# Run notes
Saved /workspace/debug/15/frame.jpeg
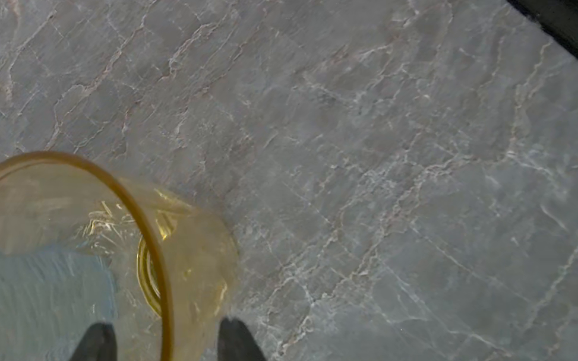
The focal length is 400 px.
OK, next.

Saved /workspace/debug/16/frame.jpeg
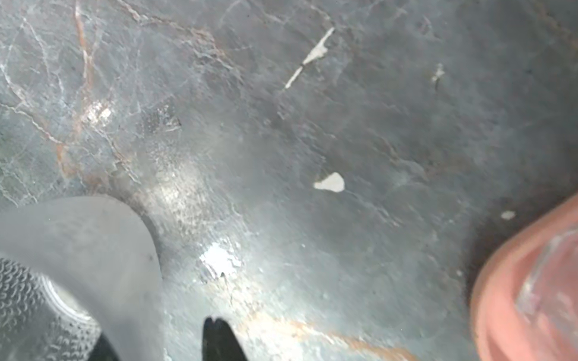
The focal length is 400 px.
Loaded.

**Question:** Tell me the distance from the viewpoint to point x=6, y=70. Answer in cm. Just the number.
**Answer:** 15.0

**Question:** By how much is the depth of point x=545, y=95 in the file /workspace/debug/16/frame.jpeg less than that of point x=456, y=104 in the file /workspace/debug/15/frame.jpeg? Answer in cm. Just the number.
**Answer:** 7.3

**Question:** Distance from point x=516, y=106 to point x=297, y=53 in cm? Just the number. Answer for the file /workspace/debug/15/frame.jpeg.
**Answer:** 10.4

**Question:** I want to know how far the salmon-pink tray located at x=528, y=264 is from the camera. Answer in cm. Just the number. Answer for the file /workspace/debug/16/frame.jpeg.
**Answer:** 16.6

